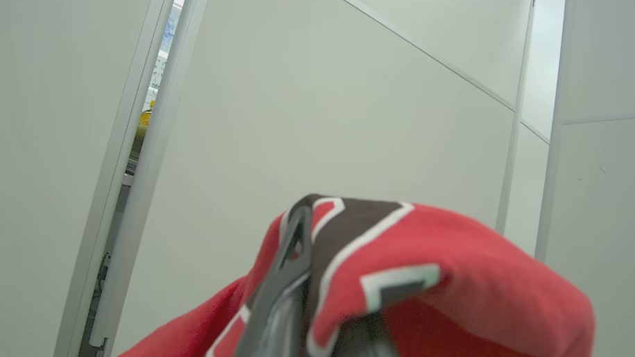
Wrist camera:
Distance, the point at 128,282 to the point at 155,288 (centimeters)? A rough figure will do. 4 centimeters
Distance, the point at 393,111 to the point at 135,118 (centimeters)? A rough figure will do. 57 centimeters
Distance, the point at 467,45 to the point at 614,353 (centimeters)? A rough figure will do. 88 centimeters
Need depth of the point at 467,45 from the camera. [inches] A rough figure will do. 37 inches
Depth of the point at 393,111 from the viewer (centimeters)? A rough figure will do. 84 centimeters
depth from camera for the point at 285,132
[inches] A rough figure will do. 27 inches
